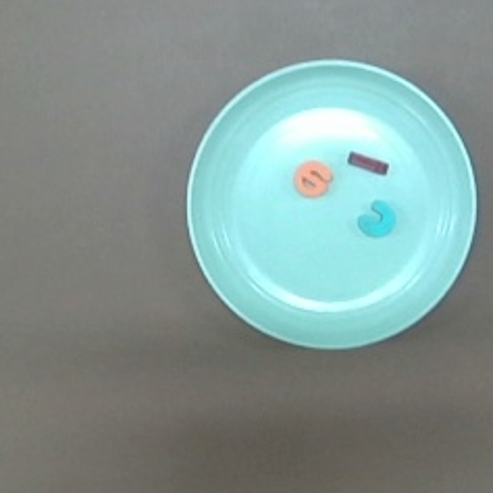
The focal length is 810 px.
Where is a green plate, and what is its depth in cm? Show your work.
Position in the image: (342, 267)
Edges: (188, 204), (475, 204)
Size in pixels = 475 - 188 = 287 px
Actual size ≈ 19.7 cm
Depth = focal length · actual size / size in pixels = 810 · 19.7 / 287 = 55.6 cm
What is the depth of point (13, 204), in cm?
58.6
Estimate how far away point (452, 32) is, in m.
0.556
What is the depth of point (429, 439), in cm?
59.6
